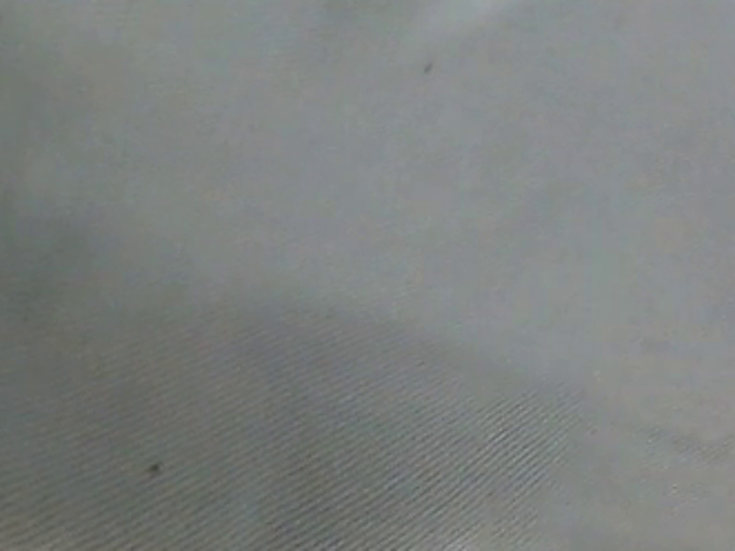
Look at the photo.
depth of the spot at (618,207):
8.8 in
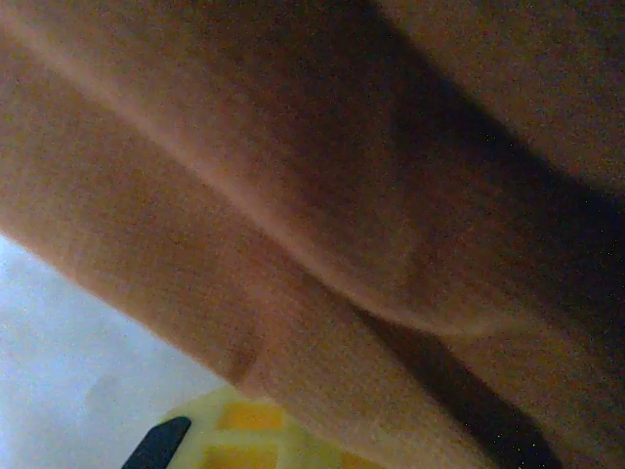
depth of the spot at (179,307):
2.7 in
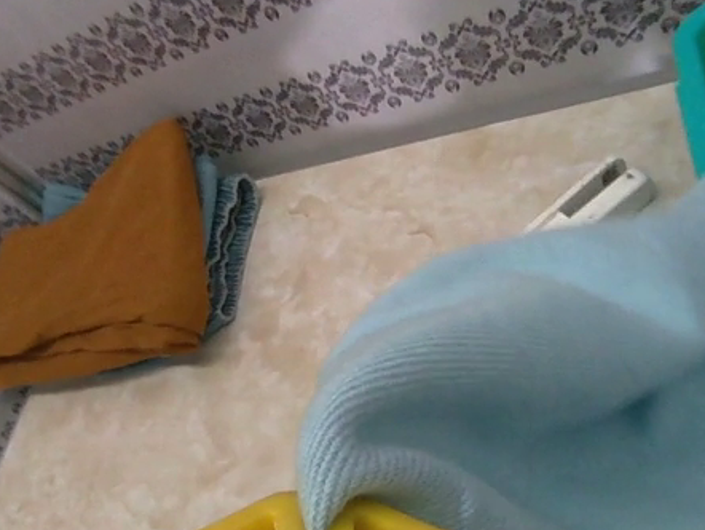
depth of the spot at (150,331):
22.5 in
